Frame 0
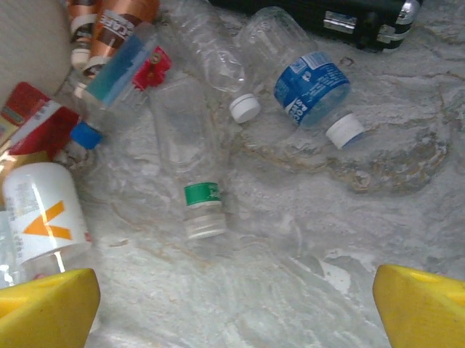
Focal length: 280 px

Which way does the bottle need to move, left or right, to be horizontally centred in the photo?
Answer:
left
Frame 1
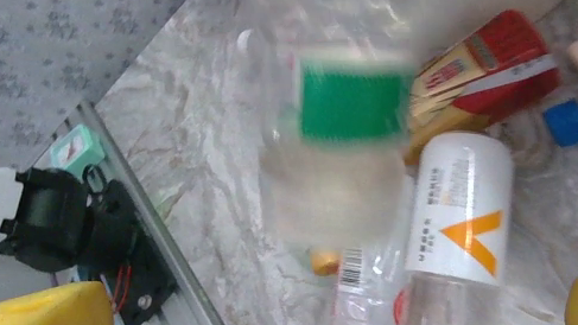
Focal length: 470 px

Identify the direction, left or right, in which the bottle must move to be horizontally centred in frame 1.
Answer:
left
